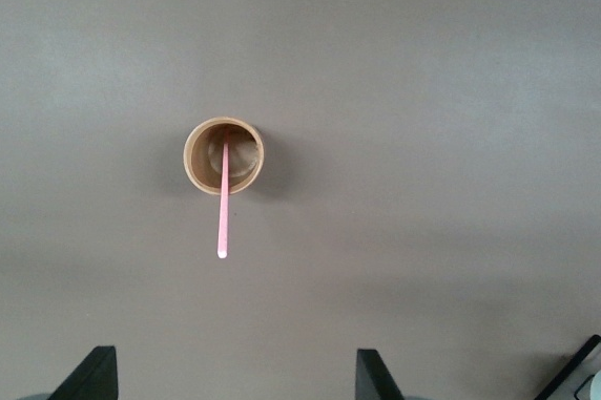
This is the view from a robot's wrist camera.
In gripper coordinates, how is the chopstick located at (x=224, y=204) offset from the fingertips?
A: left: 29 mm / up: 39 mm / forward: 236 mm
B: right: 29 mm / down: 39 mm / forward: 236 mm
C: right: 29 mm / up: 39 mm / forward: 236 mm
D: left: 29 mm / down: 39 mm / forward: 236 mm
=> A: left: 29 mm / up: 39 mm / forward: 236 mm
